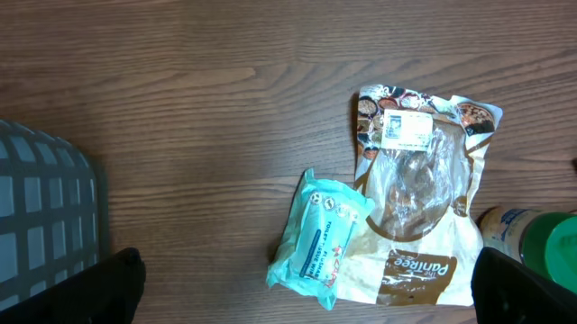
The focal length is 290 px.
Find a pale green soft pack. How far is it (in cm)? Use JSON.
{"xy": [329, 207], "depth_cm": 29.2}
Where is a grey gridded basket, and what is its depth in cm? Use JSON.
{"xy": [52, 181], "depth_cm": 21.0}
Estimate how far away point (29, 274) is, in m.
0.182
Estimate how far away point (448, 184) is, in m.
0.299
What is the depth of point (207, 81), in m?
0.319
